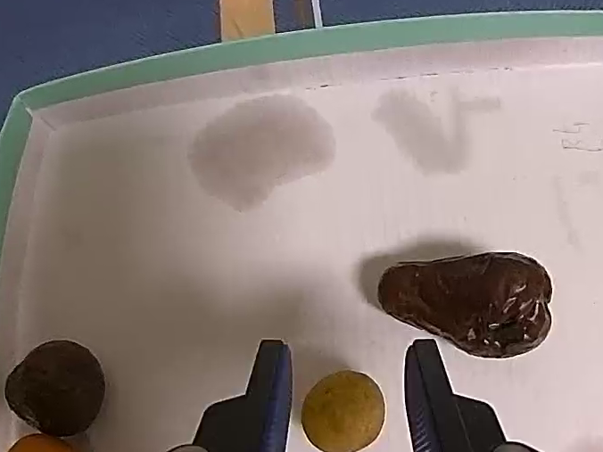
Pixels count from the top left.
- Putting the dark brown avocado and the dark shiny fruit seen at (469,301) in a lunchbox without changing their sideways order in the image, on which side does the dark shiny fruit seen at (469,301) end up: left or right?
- Right
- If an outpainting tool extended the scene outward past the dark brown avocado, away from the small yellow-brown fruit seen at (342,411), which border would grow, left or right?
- Left
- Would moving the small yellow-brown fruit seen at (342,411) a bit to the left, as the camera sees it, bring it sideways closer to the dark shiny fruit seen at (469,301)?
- No
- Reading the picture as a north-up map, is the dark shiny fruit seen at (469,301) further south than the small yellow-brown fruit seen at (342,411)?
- No
